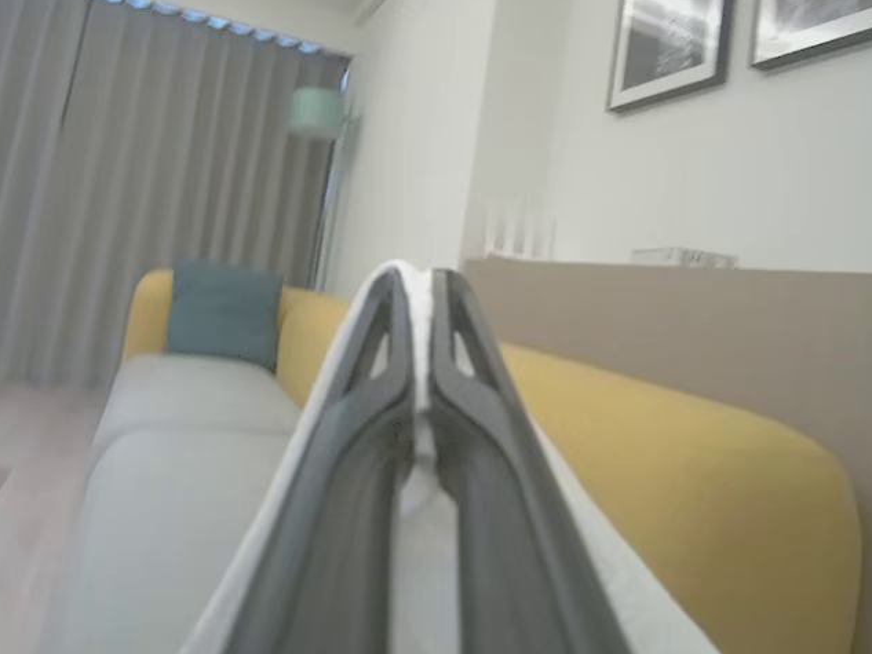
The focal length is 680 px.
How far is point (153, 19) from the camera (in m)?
3.631
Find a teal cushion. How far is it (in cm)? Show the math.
Pixel: (222, 295)
Opposite edges: (171, 306), (276, 322)
Size in pixels = sqrt((276 - 171)^2 + (322 - 306)^2) = 106 px
True size: about 43.0 cm
Depth = focal length * true size / size in pixels = 680 * 43.0 / 106 = 275.8 cm
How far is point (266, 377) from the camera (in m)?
2.540
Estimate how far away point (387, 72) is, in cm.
328.5
